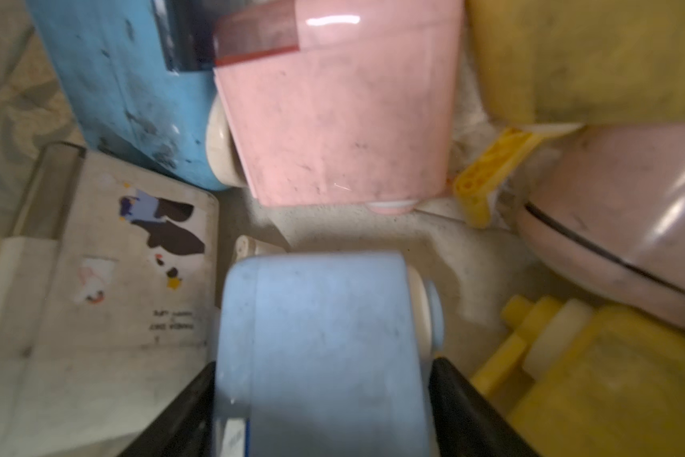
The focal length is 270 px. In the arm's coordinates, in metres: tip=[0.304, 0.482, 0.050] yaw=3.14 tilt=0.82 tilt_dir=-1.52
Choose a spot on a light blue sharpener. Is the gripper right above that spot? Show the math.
Light blue sharpener: pixel (323, 332)
Where the gripper would land: (325, 382)
Error right in the picture ≈ 0.001 m
Error up in the picture ≈ 0.015 m
Picture right, in the arm's axes = (cos(yaw), sin(yaw)) = (cos(3.14), sin(3.14)) = (-1.000, 0.002)
Picture up, in the arm's axes = (-sin(yaw), cos(yaw)) = (-0.002, -1.000)
Move = error right * picture right + error up * picture up = 0.001 * (-1.000, 0.002) + 0.015 * (-0.002, -1.000) = (-0.001, -0.015) m
New position = tip + move = (0.304, 0.482) + (-0.001, -0.015) = (0.303, 0.467) m
Length of the move = sqrt((-0.001)^2 + (-0.015)^2) = 0.015 m
Lined up (within 0.02 m)? 0.015 < 0.02, so yes
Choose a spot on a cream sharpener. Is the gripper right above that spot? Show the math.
Cream sharpener: pixel (115, 270)
Where the gripper would land: (325, 382)
Error right in the picture ≈ -0.069 m
Error up in the picture ≈ 0.033 m
Picture right, in the arm's axes = (cos(yaw), sin(yaw)) = (cos(3.14), sin(3.14)) = (-1.000, 0.002)
Picture up, in the arm's axes = (-sin(yaw), cos(yaw)) = (-0.002, -1.000)
Move = error right * picture right + error up * picture up = -0.069 * (-1.000, 0.002) + 0.033 * (-0.002, -1.000) = (0.069, -0.033) m
New position = tip + move = (0.304, 0.482) + (0.069, -0.033) = (0.373, 0.449) m
Length of the move = sqrt(0.069^2 + (-0.033)^2) = 0.076 m
Lined up (within 0.02 m)? 0.076 >= 0.02, so no
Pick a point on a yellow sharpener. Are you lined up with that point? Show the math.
Yellow sharpener: pixel (613, 394)
Where the gripper would land: (325, 382)
Error right in the picture ≈ 0.082 m
Error up in the picture ≈ 0.000 m
Picture right, in the arm's axes = (cos(yaw), sin(yaw)) = (cos(3.14), sin(3.14)) = (-1.000, 0.002)
Picture up, in the arm's axes = (-sin(yaw), cos(yaw)) = (-0.002, -1.000)
Move = error right * picture right + error up * picture up = 0.082 * (-1.000, 0.002) + 0.000 * (-0.002, -1.000) = (-0.082, 0.000) m
New position = tip + move = (0.304, 0.482) + (-0.082, 0.000) = (0.222, 0.482) m
Length of the move = sqrt((-0.082)^2 + 0.000^2) = 0.082 m
Lined up (within 0.02 m)? 0.082 >= 0.02, so no
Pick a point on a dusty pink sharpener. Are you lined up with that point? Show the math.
Dusty pink sharpener: pixel (621, 224)
Where the gripper would land: (325, 382)
Error right in the picture ≈ 0.092 m
Error up in the picture ≈ 0.045 m
Picture right, in the arm's axes = (cos(yaw), sin(yaw)) = (cos(3.14), sin(3.14)) = (-1.000, 0.002)
Picture up, in the arm's axes = (-sin(yaw), cos(yaw)) = (-0.002, -1.000)
Move = error right * picture right + error up * picture up = 0.092 * (-1.000, 0.002) + 0.045 * (-0.002, -1.000) = (-0.092, -0.045) m
New position = tip + move = (0.304, 0.482) + (-0.092, -0.045) = (0.212, 0.437) m
Length of the move = sqrt((-0.092)^2 + (-0.045)^2) = 0.102 m
Lined up (within 0.02 m)? 0.102 >= 0.02, so no
